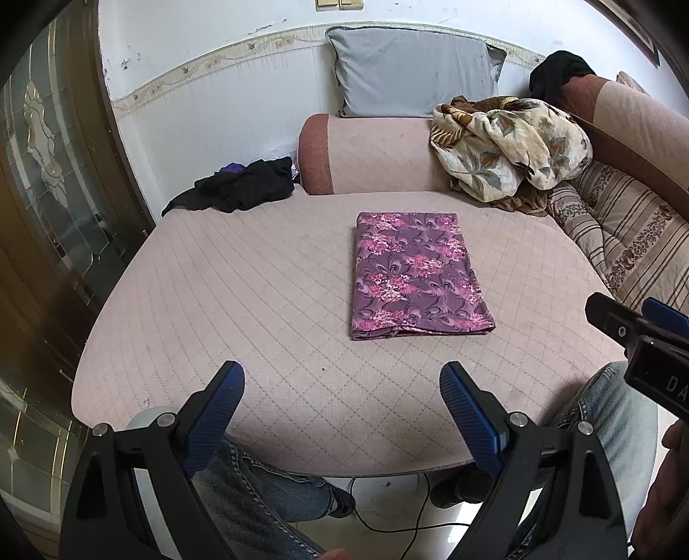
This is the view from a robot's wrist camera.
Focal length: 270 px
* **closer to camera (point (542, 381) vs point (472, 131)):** point (542, 381)
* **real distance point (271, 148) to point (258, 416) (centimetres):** 96.6
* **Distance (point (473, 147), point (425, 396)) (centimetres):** 68.4
